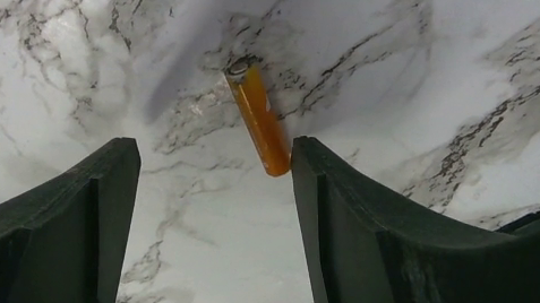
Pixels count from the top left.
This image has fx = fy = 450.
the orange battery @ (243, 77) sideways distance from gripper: right 10 mm
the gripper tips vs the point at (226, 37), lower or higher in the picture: lower
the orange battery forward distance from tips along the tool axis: 12 mm
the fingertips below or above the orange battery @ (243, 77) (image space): below
